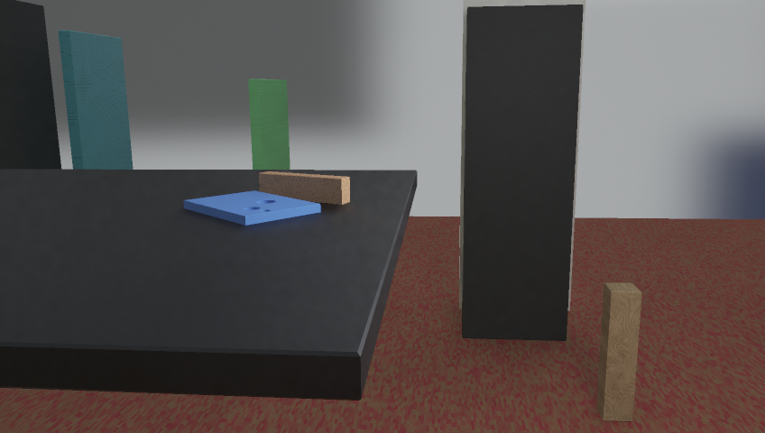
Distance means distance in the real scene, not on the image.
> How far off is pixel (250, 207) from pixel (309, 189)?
105 millimetres
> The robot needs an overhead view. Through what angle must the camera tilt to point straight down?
78 deg
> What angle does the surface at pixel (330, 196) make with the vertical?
0 deg
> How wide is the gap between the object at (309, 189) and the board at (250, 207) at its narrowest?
6 millimetres
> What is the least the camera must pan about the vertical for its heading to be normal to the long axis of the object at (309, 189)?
28 deg
